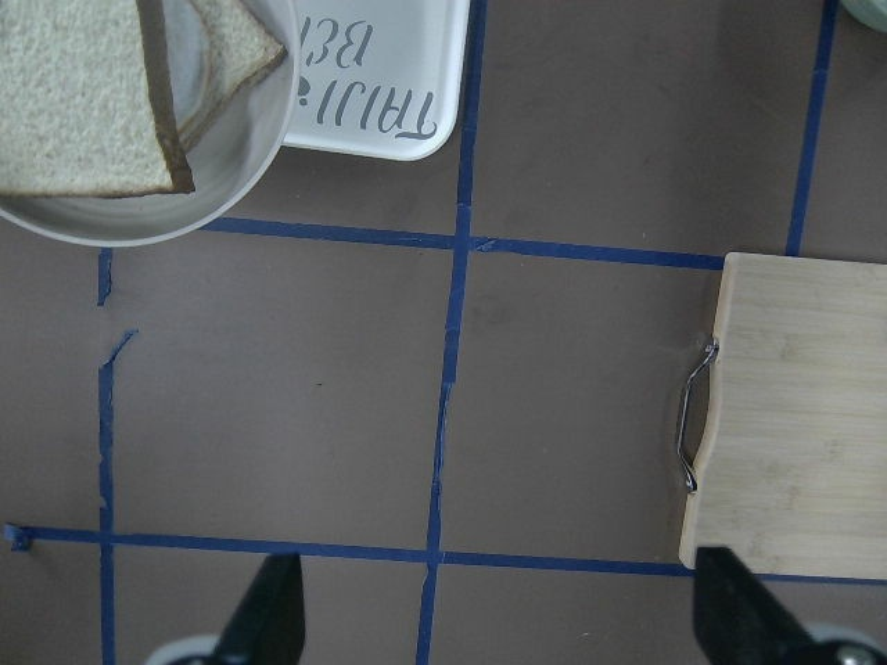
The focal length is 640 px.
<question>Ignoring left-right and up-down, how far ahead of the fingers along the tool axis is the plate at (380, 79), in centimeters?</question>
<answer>Approx. 29.1 centimetres</answer>
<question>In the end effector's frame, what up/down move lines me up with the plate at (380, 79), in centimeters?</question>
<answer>Up: 19.5 centimetres</answer>
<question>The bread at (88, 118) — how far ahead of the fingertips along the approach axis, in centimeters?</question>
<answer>Approx. 14.3 centimetres</answer>
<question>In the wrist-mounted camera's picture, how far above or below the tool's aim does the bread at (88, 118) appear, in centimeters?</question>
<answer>Up: 13.9 centimetres</answer>
